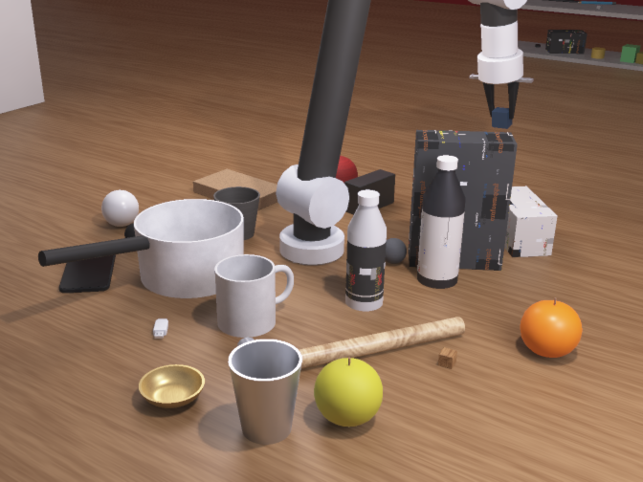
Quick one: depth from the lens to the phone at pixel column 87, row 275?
Its depth is about 1.23 m.
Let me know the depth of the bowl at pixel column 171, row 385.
0.98 m, roughly.
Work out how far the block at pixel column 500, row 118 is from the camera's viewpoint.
Maybe 1.53 m.
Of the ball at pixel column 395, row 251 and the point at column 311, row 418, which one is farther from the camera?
The farther one is the ball at pixel column 395, row 251.
